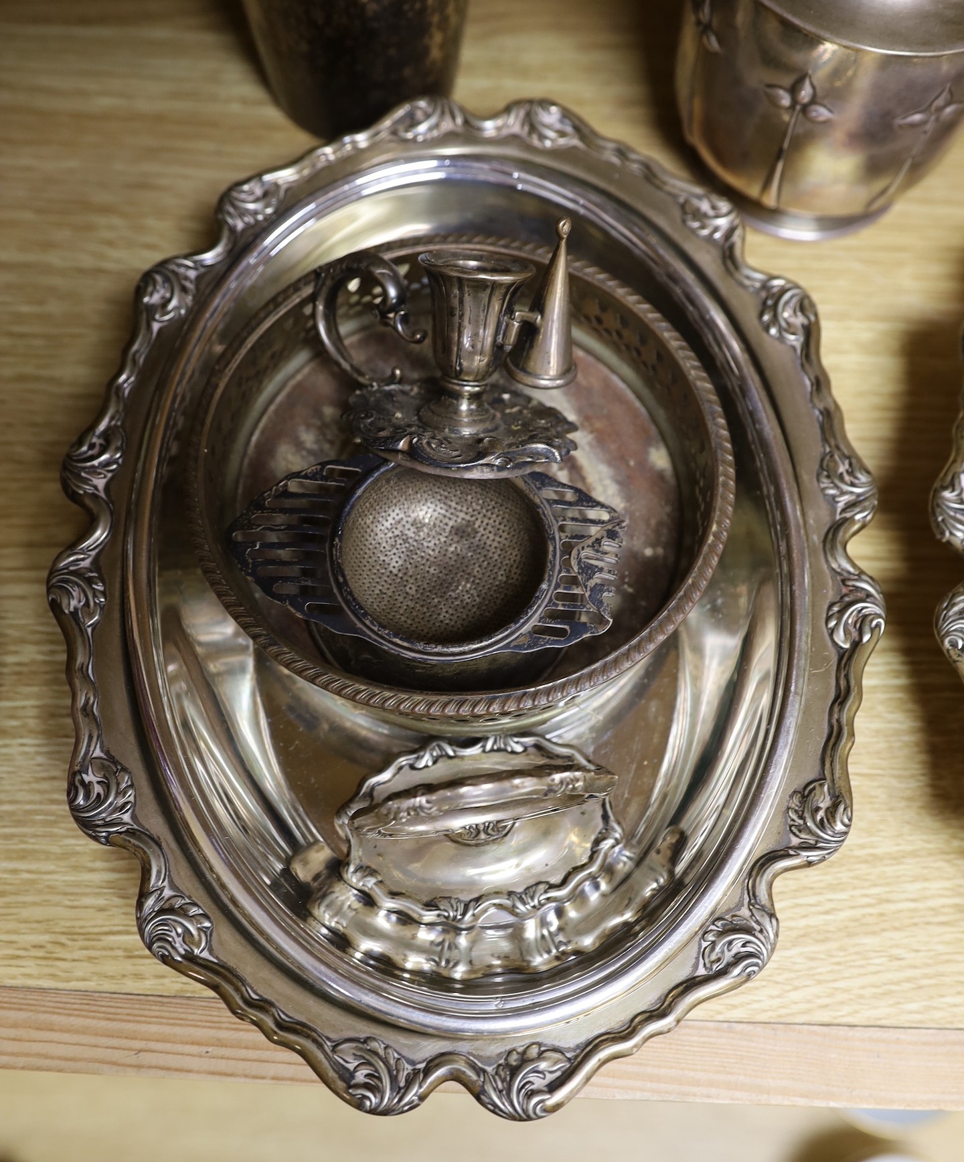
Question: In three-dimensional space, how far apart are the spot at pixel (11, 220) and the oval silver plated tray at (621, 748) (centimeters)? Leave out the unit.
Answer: 30.0

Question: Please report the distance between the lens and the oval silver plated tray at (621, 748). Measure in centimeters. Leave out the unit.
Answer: 49.1

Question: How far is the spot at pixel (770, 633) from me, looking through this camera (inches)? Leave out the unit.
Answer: 19.4

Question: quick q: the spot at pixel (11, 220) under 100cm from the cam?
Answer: yes

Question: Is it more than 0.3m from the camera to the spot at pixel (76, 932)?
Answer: yes

